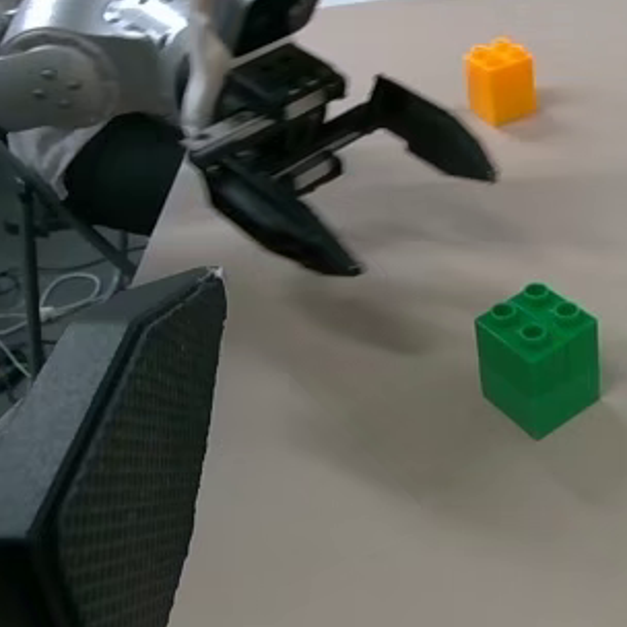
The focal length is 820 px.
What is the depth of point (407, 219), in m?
0.400
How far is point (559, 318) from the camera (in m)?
0.269
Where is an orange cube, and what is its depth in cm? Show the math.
Position in the image: (502, 83)
Endpoints: (497, 40), (505, 124)
Apparent span = √((505 − 497)² + (124 − 40)²) = 84 px
Actual span ≈ 5.2 cm
Distance from the camera = focal length × actual span / apparent span = 820 × 5.2 / 84 = 50.8 cm
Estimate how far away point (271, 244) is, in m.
0.316
